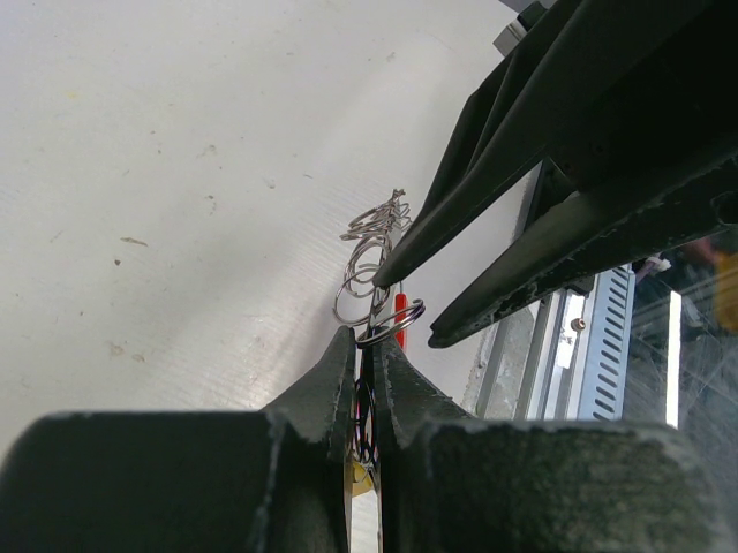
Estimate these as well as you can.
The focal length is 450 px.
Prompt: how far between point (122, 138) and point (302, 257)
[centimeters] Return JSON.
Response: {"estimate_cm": 14.4}

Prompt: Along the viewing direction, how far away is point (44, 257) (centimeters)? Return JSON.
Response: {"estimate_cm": 25.3}

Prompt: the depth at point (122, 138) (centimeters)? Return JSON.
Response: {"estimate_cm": 29.9}

